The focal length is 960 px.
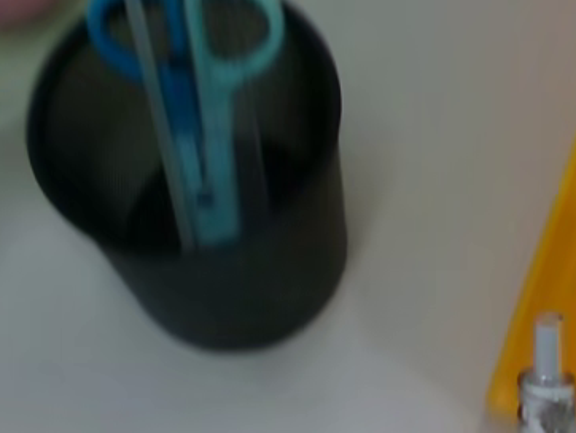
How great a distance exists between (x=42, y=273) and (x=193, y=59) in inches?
4.80

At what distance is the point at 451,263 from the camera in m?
0.339

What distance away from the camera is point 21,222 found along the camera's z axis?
14.22 inches

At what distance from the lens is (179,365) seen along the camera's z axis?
336mm

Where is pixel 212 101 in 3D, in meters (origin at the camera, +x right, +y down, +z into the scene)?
(-0.022, -0.034, 0.279)

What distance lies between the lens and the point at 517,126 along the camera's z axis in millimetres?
356

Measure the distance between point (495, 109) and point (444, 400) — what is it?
0.364 feet

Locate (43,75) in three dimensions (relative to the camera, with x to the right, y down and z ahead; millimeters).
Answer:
(-66, -38, 263)

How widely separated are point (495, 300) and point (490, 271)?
0.010 metres

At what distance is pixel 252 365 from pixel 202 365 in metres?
0.017

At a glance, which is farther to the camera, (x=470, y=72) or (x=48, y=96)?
(x=470, y=72)

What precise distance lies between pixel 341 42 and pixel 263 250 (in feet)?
0.496

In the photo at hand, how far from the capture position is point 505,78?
36.4 centimetres

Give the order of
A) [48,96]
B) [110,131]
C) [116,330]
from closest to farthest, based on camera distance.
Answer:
1. [48,96]
2. [110,131]
3. [116,330]

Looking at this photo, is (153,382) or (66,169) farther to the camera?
(153,382)

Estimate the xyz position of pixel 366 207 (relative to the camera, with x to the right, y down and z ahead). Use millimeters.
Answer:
(29, -3, 350)

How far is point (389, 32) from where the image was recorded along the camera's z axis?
14.80 inches

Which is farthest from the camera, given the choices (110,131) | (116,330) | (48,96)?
(116,330)

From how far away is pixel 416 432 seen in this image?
32.0cm

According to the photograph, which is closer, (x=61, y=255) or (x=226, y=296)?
(x=226, y=296)

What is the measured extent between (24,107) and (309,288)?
14.5 cm

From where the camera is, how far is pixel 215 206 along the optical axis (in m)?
0.302

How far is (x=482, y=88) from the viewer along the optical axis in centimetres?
36.3
